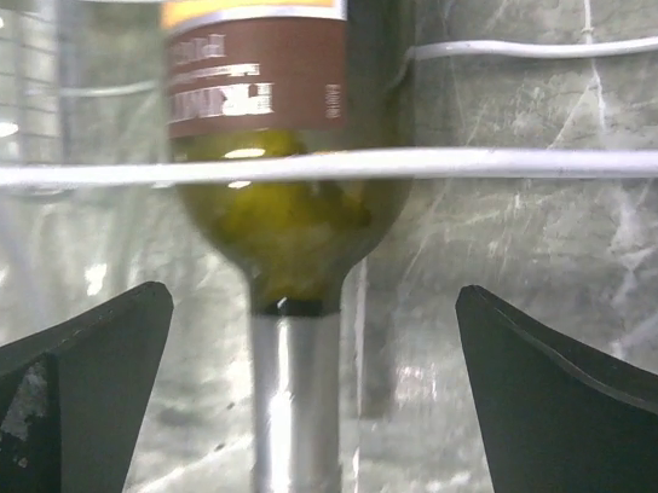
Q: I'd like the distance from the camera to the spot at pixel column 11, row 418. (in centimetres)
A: 8.1
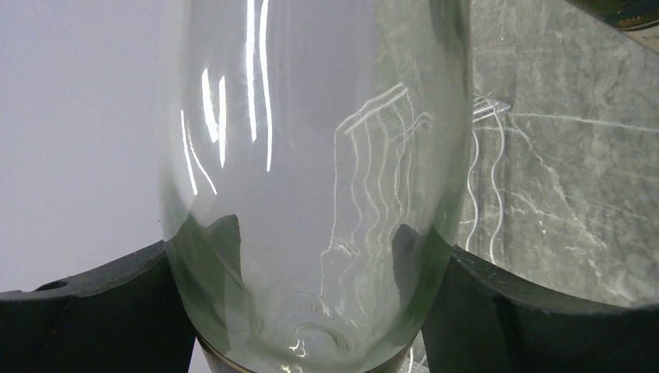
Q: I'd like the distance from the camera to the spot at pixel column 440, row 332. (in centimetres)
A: 10.8
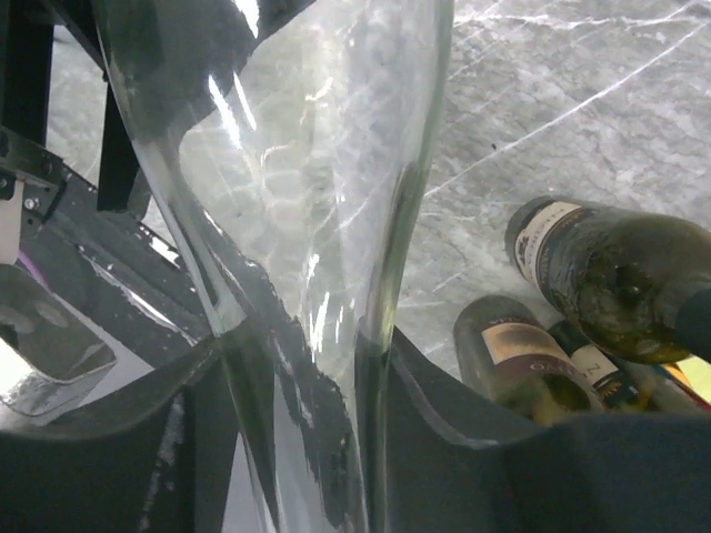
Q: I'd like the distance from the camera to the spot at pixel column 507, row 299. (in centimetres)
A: 43.1
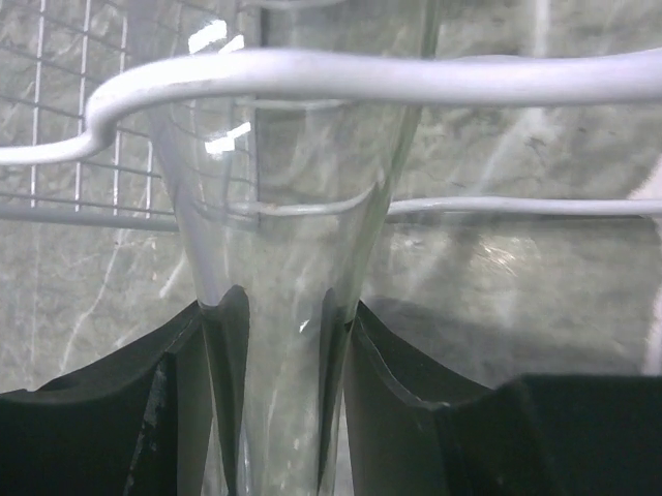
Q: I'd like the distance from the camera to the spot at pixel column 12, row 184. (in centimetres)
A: 30.0
